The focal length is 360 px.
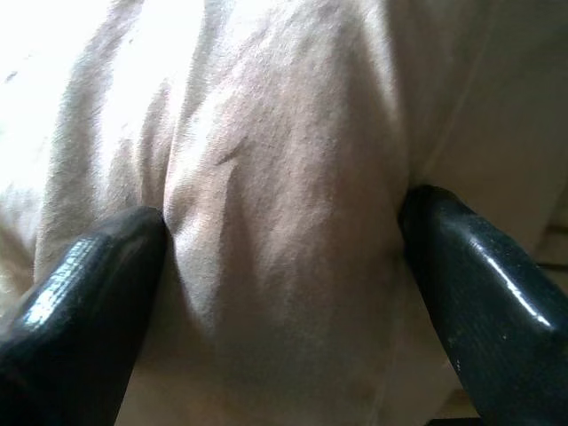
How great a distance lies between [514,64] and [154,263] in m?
0.105

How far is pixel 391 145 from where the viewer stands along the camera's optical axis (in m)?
0.085

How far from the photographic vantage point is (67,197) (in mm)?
99

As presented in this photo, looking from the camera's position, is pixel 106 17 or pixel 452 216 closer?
pixel 452 216

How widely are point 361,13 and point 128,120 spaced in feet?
0.224

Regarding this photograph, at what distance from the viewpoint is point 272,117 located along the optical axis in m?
0.084

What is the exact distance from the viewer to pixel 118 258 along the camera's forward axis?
0.069m

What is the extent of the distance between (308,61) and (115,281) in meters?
0.064

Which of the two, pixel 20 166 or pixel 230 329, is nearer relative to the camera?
pixel 230 329

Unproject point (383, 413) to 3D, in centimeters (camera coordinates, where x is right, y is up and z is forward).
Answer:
(2.7, -5.6, 9.5)

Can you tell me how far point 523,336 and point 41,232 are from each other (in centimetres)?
11.7

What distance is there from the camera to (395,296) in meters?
0.090

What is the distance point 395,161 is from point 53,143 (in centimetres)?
9.8

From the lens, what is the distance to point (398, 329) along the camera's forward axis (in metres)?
0.090

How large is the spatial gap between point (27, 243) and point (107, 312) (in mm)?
66

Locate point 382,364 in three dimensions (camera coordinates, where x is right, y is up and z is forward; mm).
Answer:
(25, -39, 89)

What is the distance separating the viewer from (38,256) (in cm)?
9.8

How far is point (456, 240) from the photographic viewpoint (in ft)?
0.235

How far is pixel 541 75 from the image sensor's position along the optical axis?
0.303 ft

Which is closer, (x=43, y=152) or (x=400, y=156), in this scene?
(x=400, y=156)

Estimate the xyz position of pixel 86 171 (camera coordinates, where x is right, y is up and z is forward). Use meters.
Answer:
(-0.057, 0.011, 0.100)
